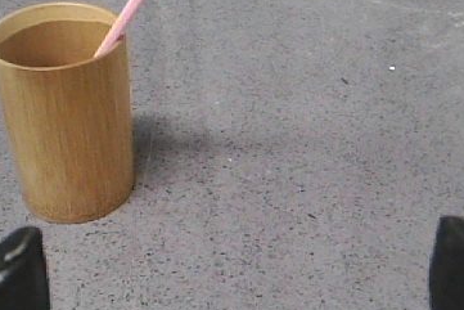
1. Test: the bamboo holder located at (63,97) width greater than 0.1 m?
No
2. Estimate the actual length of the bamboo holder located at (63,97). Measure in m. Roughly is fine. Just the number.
0.15
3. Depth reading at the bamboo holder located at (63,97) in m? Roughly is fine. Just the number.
0.36
